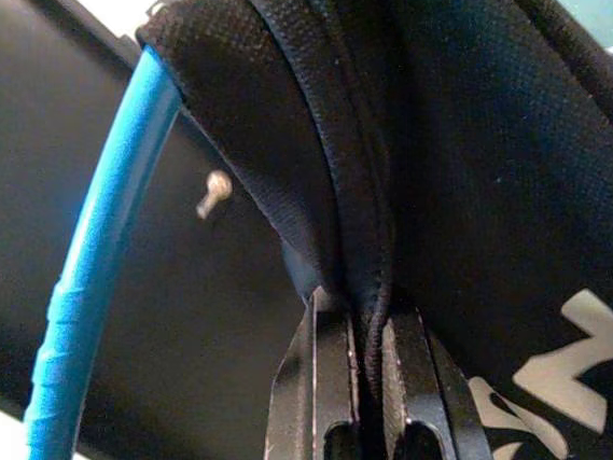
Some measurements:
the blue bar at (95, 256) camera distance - 0.061 metres
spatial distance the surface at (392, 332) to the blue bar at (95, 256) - 0.047 metres
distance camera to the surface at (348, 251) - 0.075 metres
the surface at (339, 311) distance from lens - 0.078 metres
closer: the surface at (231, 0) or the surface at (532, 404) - The surface at (231, 0)
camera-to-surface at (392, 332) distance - 0.073 metres
